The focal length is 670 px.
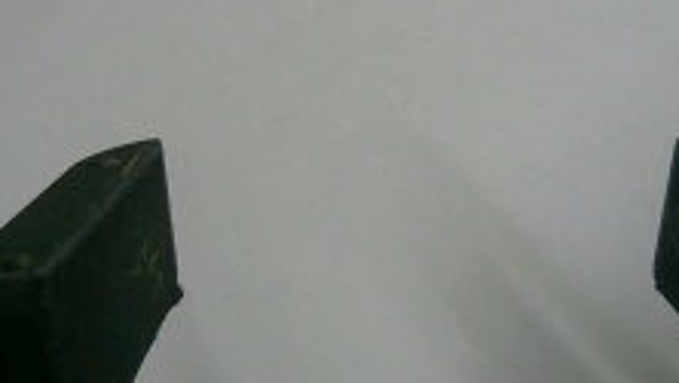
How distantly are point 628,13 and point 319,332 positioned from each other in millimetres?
126

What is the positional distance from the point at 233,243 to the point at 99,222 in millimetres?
112

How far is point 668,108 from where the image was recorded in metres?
0.168

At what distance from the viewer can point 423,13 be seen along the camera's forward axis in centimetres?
21.6

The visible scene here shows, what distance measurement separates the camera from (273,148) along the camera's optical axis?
205 mm

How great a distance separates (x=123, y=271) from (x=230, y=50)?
6.40 inches

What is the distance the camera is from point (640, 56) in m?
0.180

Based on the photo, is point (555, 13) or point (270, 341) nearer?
point (270, 341)

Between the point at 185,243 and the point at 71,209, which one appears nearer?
the point at 71,209

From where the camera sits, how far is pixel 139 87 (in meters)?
0.242

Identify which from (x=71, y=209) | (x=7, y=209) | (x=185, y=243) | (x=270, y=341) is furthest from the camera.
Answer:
(x=7, y=209)

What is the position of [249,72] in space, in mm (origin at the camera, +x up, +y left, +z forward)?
(41, 30, 228)

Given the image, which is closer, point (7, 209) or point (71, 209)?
point (71, 209)

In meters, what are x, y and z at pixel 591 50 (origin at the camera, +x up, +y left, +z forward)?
(0.040, -0.072, 0.186)

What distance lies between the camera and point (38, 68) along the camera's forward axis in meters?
0.268

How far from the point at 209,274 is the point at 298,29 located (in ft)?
0.304

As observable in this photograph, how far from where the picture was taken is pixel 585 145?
0.171 m

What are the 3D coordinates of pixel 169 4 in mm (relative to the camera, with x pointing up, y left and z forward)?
(73, 66, 263)

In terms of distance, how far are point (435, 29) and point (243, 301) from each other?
103 millimetres

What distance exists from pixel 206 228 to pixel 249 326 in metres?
0.036

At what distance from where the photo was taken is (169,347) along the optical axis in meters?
0.180

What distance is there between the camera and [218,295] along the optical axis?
18.3cm

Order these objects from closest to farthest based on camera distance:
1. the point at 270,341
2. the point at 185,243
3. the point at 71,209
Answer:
the point at 71,209 → the point at 270,341 → the point at 185,243
